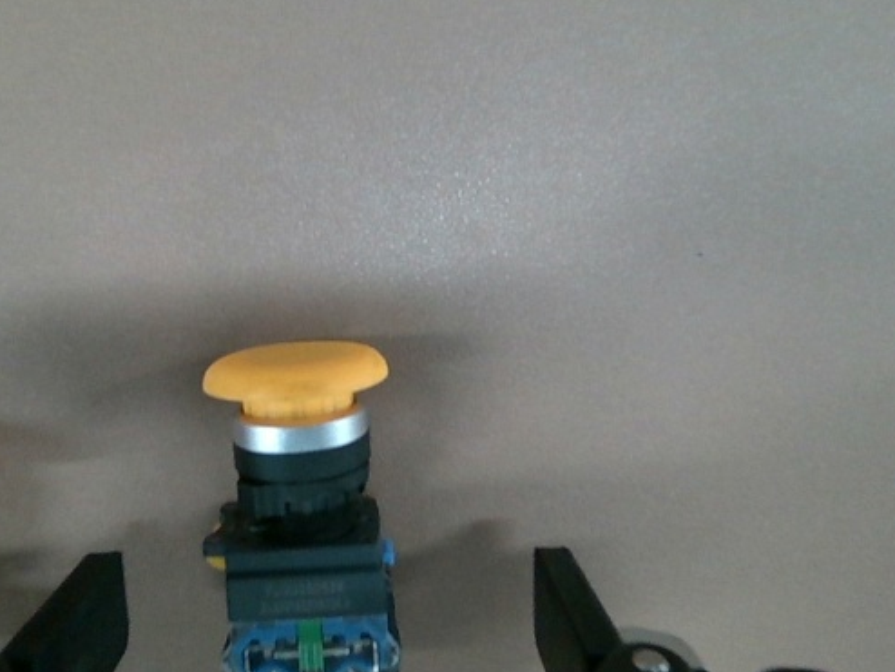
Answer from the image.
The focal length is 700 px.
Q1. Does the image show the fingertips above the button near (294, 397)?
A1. no

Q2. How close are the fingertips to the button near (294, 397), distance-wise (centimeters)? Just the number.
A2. 4.3

